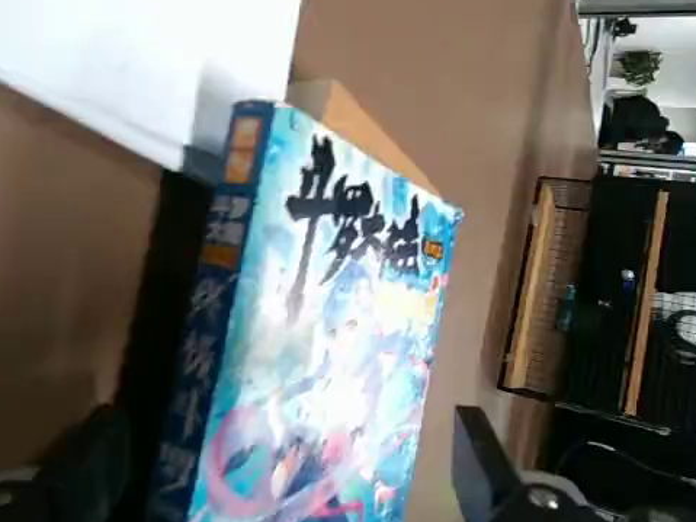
[request] What's the spacing between the jaw tips and the blue book at (295, 413)? Measure in inches. Tell me briefly.
[reply] 0.8 inches away.
